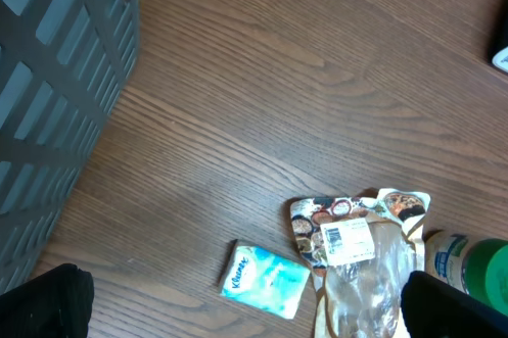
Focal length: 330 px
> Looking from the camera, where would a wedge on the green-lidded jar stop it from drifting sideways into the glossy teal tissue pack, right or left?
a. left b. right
a
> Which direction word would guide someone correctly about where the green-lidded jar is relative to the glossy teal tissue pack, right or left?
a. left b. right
b
